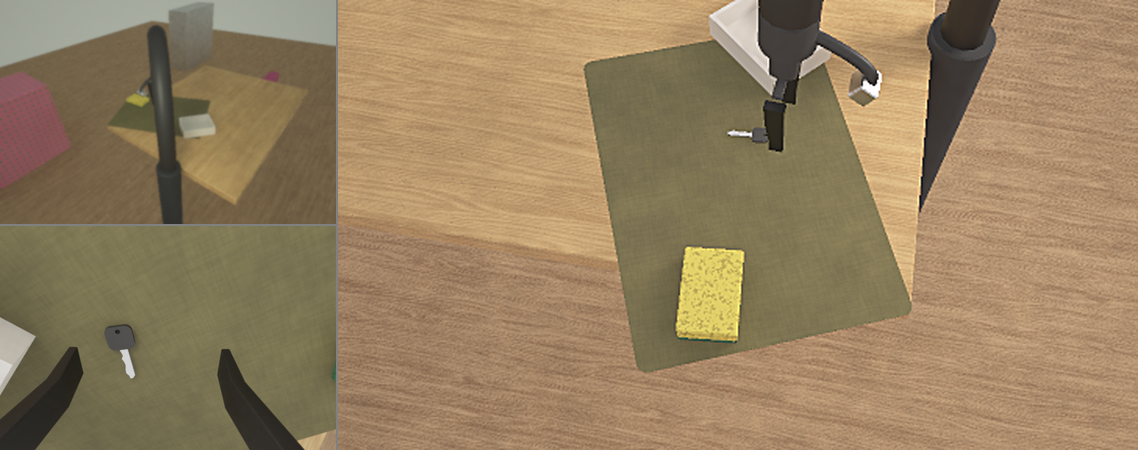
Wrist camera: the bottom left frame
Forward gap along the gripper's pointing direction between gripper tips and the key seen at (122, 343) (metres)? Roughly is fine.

Approximately 0.07 m.

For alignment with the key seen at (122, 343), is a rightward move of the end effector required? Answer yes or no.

no

